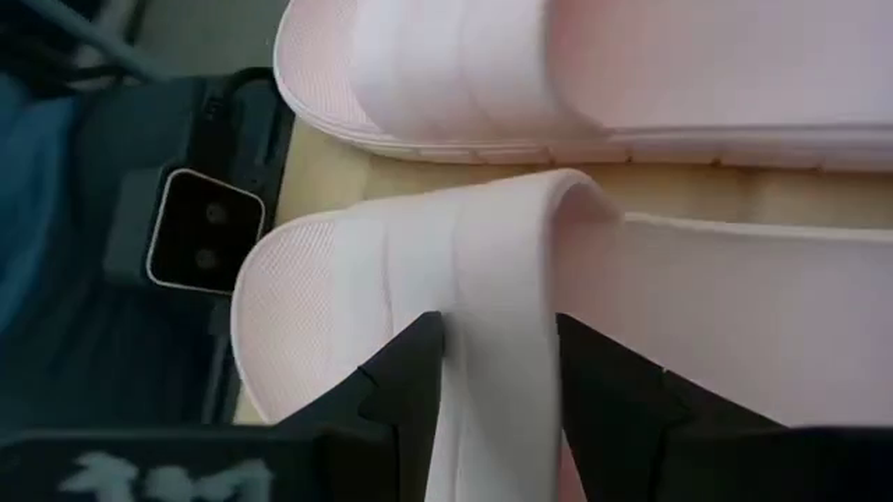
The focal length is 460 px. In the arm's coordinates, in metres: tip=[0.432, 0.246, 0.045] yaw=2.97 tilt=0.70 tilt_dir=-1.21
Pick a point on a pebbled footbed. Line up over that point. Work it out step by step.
Pebbled footbed: at (745, 304)
Going straight down, the gripper lands at: (492, 331)
Gap right in the image ≈ 0.060 m
Gap up in the image ≈ 0.007 m
Image right, in the arm's axes = (cos(yaw), sin(yaw)) = (cos(2.97), sin(2.97)) = (-0.985, 0.171)
Image up, in the arm's axes = (-sin(yaw), cos(yaw)) = (-0.171, -0.985)
Move = gap right × image right + gap up × image up = 0.060 × (-0.985, 0.171) + 0.007 × (-0.171, -0.985) = (-0.060, 0.003) m
Goal = tip + move = (0.432, 0.246) + (-0.060, 0.003) = (0.372, 0.249) m
Length of the move = √((-0.060)² + 0.003²) = 0.060 m
Already lined up (within 0.02 m)? 0.060 ≥ 0.02, so no
